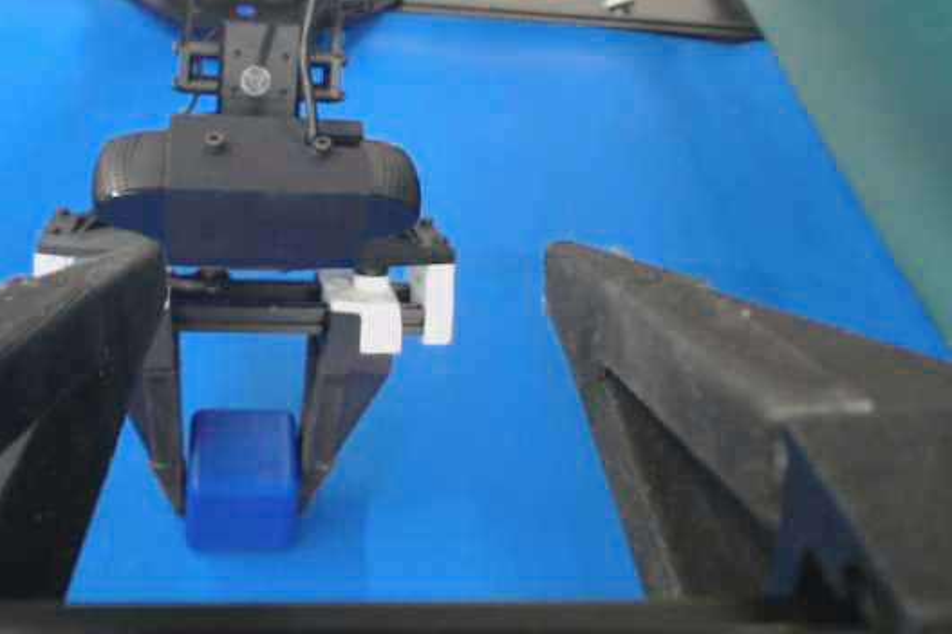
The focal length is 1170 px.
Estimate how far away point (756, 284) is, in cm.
61.7
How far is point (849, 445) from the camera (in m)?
0.083
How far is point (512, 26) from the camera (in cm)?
79.3
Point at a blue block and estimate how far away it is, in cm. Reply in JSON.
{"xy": [242, 452], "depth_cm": 42.0}
